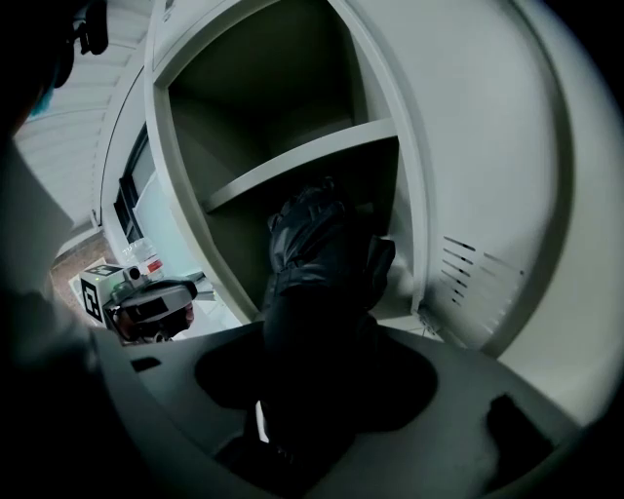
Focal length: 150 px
Which is farther from the spot the photo was taken from, point <272, 151> or point <179, 295>?
a: point <179, 295> b: point <272, 151>
b
So how far away from us is the shelf @ <302, 161> in this picture?
a: 638 mm b: 151 mm c: 310 mm d: 73 mm
b
Compute the depth of point <220, 213> in camera coordinates.
a: 171 mm b: 240 mm c: 470 mm d: 336 mm
b
Quick one: depth of point <422, 211>?
a: 157 mm b: 99 mm c: 63 mm
b
is point <406, 133> nearer to camera compared to point <218, 240>
a: Yes b: No
a
how far away is point <409, 148> from the camera in this shot
a: 56 mm b: 37 mm c: 128 mm d: 85 mm
d
